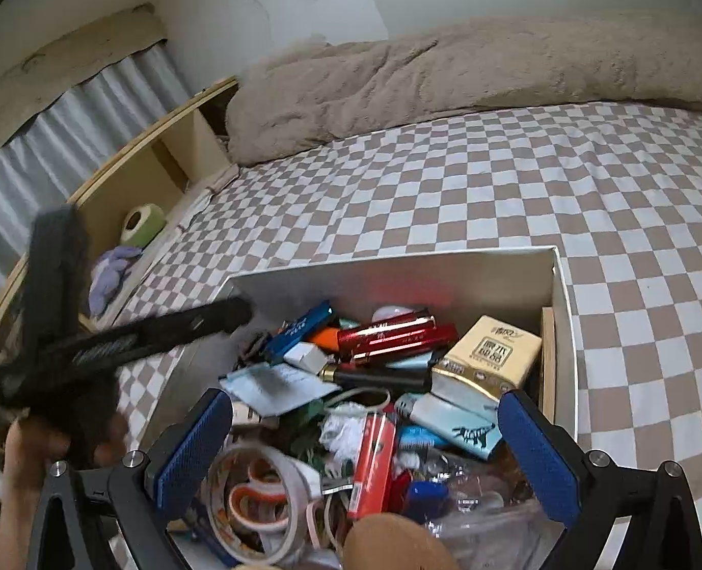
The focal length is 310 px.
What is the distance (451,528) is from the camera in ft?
0.353

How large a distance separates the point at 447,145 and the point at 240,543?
0.660m

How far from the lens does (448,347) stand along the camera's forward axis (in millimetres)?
227

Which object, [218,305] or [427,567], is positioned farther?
[218,305]

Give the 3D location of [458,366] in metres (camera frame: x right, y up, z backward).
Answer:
(0.067, -0.051, -0.184)

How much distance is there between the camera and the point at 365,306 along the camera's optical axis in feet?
0.927

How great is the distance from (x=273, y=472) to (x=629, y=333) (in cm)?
32.2

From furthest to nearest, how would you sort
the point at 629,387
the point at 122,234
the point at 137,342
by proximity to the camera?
the point at 122,234 > the point at 629,387 > the point at 137,342

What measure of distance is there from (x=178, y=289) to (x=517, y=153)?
70.0 cm

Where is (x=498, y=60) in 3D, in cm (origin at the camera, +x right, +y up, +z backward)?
(33.6, 53.8, -54.2)

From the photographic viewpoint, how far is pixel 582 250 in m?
0.281

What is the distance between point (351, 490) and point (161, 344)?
0.137 m

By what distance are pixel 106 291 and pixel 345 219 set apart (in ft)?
2.170

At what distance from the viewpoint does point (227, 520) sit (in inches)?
6.70

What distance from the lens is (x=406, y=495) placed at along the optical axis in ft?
0.439

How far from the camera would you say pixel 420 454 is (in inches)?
6.49

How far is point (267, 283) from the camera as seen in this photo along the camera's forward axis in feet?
1.017

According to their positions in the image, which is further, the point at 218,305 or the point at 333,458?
the point at 333,458

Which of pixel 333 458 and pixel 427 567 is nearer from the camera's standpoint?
pixel 427 567

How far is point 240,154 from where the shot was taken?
90.5 cm

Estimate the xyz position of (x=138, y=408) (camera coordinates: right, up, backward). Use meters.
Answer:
(-0.348, -0.194, -0.396)

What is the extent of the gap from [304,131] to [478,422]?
2.740 feet

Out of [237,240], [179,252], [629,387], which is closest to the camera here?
[629,387]
